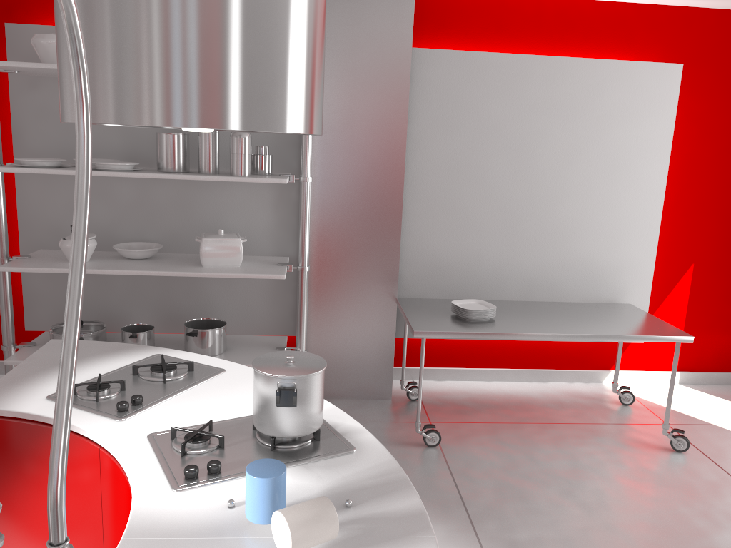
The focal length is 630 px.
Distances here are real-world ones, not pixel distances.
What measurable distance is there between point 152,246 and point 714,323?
155 inches

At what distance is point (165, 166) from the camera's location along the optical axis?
335 centimetres

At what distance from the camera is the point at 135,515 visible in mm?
1278

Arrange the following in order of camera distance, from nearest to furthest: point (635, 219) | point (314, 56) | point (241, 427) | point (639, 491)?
point (314, 56), point (241, 427), point (639, 491), point (635, 219)

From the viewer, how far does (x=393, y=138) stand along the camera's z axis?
149 inches

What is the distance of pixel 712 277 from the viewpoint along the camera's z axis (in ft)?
14.9

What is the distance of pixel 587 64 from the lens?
3855 mm

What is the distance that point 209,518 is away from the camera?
1.28 metres

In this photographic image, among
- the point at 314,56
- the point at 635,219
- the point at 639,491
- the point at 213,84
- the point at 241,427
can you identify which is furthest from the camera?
the point at 635,219

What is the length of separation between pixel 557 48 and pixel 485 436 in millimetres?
2511

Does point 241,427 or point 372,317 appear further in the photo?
point 372,317

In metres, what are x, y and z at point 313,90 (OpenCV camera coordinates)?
(-0.12, -0.44, 1.53)

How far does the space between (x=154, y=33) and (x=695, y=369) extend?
15.1 feet

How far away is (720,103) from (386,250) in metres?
2.50

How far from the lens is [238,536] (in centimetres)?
123

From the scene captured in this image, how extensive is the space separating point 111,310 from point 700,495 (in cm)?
345

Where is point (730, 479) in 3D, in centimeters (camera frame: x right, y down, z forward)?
(191, 107, 332)

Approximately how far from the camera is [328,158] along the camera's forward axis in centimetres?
378

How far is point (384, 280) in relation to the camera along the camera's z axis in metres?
3.96

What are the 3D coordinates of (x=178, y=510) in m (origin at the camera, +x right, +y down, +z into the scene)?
(-0.39, 0.49, 1.30)

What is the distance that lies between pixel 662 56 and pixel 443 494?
3.17 meters

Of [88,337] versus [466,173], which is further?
[466,173]
